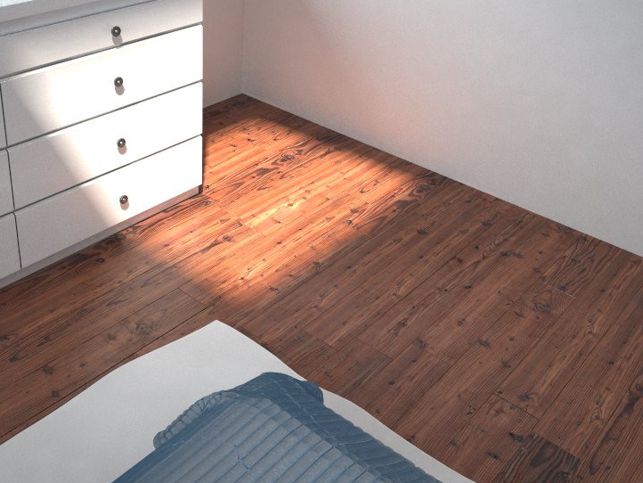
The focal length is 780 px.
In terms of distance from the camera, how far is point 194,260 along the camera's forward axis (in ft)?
8.49

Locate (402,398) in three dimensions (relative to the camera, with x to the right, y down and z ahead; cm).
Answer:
(21, 41, 215)

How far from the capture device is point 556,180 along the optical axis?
2883mm

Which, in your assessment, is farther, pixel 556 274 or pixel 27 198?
pixel 556 274

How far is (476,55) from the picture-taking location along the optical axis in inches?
113

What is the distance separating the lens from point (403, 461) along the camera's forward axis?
1695mm

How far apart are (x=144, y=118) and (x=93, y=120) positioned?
202mm

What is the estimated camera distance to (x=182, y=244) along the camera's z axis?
105 inches

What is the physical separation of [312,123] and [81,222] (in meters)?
1.35

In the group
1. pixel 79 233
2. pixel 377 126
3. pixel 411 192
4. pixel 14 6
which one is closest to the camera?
pixel 14 6

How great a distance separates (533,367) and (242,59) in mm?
2079

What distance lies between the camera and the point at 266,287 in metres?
2.50

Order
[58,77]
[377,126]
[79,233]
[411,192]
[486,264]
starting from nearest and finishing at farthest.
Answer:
[58,77]
[79,233]
[486,264]
[411,192]
[377,126]

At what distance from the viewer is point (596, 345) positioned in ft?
7.84

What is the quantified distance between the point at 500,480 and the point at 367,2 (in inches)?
75.0

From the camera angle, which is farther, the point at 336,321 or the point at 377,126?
the point at 377,126

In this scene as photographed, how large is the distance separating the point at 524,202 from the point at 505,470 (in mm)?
1283

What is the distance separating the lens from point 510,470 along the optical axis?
1.98m

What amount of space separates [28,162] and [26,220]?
0.62ft

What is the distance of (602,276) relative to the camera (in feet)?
8.80

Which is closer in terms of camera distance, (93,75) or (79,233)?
(93,75)

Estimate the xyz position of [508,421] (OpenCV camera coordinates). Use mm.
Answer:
(479, 453, 2114)

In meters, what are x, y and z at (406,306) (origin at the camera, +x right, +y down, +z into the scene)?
(0.26, 0.20, 2.47)
